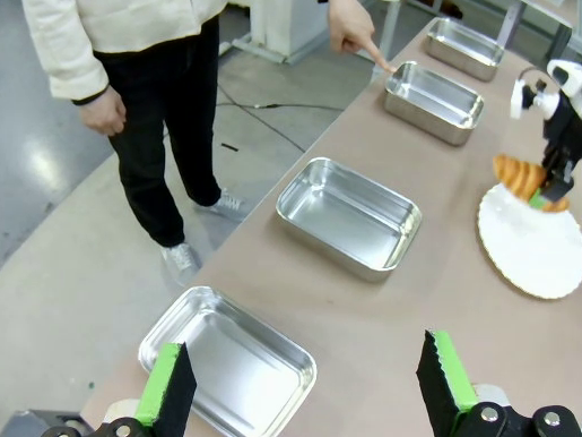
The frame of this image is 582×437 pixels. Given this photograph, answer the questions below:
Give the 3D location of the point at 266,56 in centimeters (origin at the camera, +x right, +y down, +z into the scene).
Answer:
(-14.0, -95.9, 229.5)

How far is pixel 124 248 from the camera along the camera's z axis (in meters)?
1.59

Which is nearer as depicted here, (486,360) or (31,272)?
(486,360)

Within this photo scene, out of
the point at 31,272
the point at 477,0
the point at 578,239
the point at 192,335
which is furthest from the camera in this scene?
the point at 477,0

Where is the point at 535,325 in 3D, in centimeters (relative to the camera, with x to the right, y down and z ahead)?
(36.9, 15.5, 52.8)

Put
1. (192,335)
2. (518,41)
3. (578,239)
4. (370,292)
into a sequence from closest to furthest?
(192,335) < (370,292) < (578,239) < (518,41)

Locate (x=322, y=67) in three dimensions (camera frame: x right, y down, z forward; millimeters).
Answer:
(187, -877, 2274)

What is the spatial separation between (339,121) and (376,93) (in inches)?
4.81

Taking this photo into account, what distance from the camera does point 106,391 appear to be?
0.44 metres

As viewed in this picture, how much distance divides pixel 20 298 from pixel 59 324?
0.24 m

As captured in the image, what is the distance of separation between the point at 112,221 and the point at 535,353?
5.340 feet

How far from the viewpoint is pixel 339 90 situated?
2.16 metres

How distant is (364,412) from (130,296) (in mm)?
1249

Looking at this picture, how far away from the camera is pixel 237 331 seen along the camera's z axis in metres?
0.49

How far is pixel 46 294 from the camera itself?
1.46 metres

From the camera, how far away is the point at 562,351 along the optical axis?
1.659 feet

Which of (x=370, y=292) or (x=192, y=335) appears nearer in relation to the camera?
(x=192, y=335)

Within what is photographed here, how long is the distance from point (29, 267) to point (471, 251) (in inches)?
66.57

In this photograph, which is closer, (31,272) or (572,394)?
(572,394)

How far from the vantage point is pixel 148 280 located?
1524 mm

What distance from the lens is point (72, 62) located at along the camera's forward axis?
24.43 inches

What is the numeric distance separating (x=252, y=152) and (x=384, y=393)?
1539 mm

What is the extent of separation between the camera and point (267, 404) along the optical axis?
0.45 meters
